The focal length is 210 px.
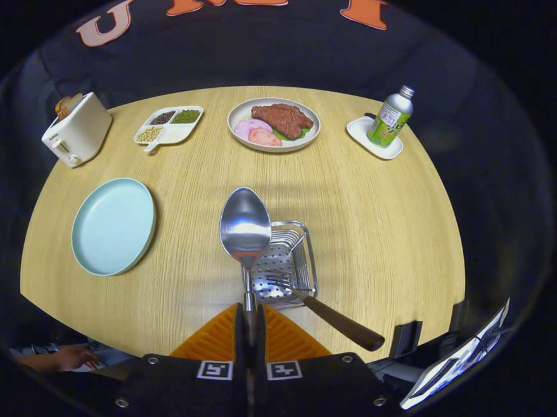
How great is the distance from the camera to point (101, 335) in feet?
0.634

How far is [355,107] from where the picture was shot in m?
0.517

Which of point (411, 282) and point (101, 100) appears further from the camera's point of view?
point (101, 100)

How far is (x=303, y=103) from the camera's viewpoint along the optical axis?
49.9cm

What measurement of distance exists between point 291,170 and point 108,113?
0.625 metres

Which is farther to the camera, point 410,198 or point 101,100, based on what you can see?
point 101,100

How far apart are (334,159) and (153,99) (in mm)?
628

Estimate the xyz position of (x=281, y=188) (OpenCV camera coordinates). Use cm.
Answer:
(0.6, -3.9, 35.4)

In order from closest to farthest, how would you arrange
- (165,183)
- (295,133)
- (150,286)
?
(150,286) < (165,183) < (295,133)

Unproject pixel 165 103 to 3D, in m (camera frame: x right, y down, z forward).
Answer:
(-0.331, -0.387, 0.497)

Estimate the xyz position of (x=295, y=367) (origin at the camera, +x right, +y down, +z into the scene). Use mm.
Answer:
(10, 71, 59)

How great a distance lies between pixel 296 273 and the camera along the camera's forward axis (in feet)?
0.927

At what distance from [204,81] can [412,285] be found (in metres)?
0.895

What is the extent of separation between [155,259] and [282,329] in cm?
26.8

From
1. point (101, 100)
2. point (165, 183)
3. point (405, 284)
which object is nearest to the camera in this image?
point (405, 284)

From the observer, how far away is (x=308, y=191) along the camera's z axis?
355 millimetres

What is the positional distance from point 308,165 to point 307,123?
0.403 feet

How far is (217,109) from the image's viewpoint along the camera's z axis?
0.469 m

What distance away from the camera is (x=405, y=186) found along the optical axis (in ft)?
1.261

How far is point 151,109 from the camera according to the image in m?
0.483

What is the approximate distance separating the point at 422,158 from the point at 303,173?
0.359m

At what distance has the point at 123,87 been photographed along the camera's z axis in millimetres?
536

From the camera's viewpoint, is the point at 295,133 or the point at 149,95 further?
the point at 149,95
